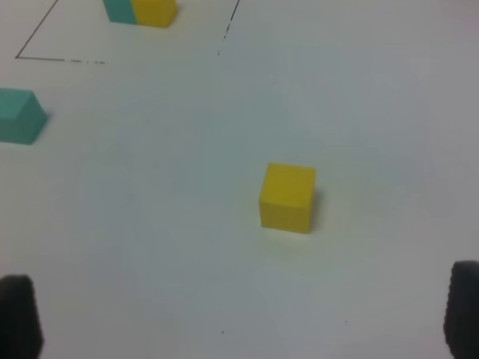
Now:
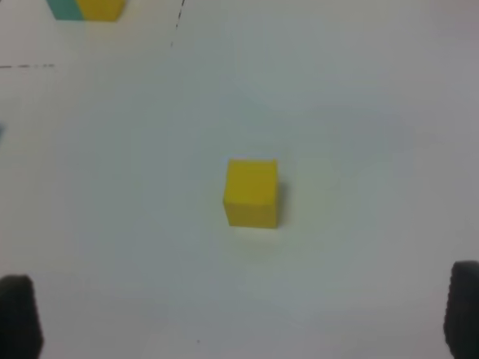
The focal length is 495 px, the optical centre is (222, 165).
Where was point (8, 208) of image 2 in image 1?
[49, 190]
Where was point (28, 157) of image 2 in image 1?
[73, 144]
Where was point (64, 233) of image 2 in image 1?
[100, 218]
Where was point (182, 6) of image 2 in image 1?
[231, 19]
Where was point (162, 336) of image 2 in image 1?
[187, 325]
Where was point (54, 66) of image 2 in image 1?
[104, 63]
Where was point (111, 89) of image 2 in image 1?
[156, 89]
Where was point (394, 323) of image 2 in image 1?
[421, 338]
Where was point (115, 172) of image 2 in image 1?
[154, 166]
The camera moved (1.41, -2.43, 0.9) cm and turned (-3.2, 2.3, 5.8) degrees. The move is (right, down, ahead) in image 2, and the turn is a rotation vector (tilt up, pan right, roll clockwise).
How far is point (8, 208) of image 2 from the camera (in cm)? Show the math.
In image 1: (49, 190)
Lens distortion: small
With the camera's turn undone = (49, 190) rotated by (3.2, -2.3, -5.8) degrees = (29, 181)
Parallax in y = 181 - 208 = -27 px
Pixels from centre = 181 - 165 = 16 px
Depth = (focal length · move down - pixels from centre · move ahead) / parallax = (495 · (-2.43) - 16 · 0.9) / (-27) = (-1202.85 - 14.4) / (-27) = -1217.25 / (-27) = 45.1 cm
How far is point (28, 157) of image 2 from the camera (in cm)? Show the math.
In image 1: (73, 144)
Lens distortion: small
With the camera's turn undone = (73, 144) rotated by (3.2, -2.3, -5.8) degrees = (48, 132)
Parallax in y = 132 - 157 = -25 px
Pixels from centre = 132 - 165 = -33 px
Depth = (focal length · move down - pixels from centre · move ahead) / parallax = (495 · (-2.43) - (-33) · 0.9) / (-25) = (-1202.85 - (-29.7)) / (-25) = -1173.15 / (-25) = 46.9 cm
